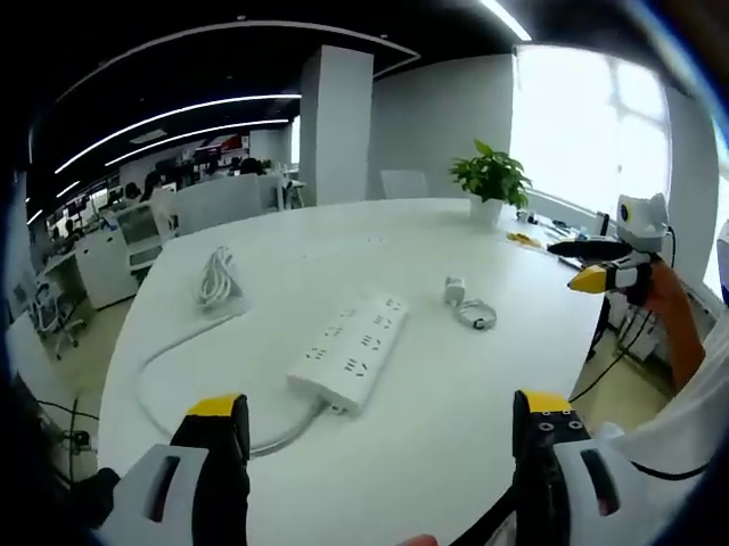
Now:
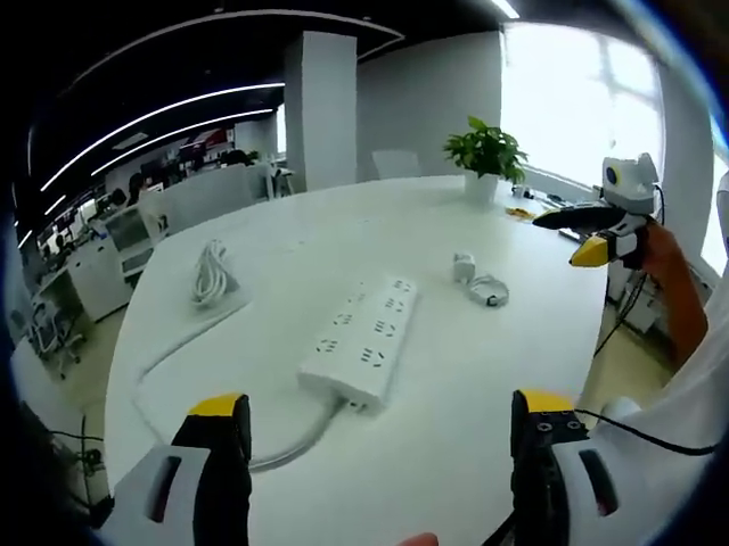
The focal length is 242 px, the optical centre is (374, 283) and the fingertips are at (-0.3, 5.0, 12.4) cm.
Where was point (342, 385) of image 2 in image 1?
[326, 390]
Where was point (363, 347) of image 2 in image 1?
[349, 357]
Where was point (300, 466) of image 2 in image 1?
[282, 459]
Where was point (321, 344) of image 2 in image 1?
[311, 351]
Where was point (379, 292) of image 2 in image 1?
[370, 309]
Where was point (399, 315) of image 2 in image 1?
[386, 331]
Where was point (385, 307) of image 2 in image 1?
[373, 323]
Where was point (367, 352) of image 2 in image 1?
[352, 362]
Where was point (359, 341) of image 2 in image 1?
[346, 352]
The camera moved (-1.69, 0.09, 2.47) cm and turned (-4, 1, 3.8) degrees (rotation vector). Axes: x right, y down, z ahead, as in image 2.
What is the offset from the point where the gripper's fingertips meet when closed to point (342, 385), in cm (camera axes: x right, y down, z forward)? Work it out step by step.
Same point in image 1: (326, 390)
Lens distortion: too large to triangulate
Estimated depth: about 20.8 cm
Right of the camera: about -3.0 cm
Down from the camera: about 9.4 cm
Offset = (right, down, depth) - fingertips = (-3.0, 9.4, 20.8) - (-0.3, 5.0, 12.4) = (-2.7, 4.4, 8.4) cm
If I closed now, would that point be between the fingertips? no
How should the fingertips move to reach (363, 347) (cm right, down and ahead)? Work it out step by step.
Same point in image 1: (349, 357)
Lens distortion: too large to triangulate
Estimated depth: about 24.5 cm
Right of the camera = (x - centre x) * depth / focal length = (363 - 374) * 24.5 / 242 = -1.1 cm
Down from the camera = (y - centre y) * depth / focal length = (347 - 283) * 24.5 / 242 = 6.5 cm
Offset = (right, down, depth) - fingertips = (-1.1, 6.5, 24.5) - (-0.3, 5.0, 12.4) = (-0.8, 1.5, 12.1) cm
If I closed now, would that point be between the fingertips? no
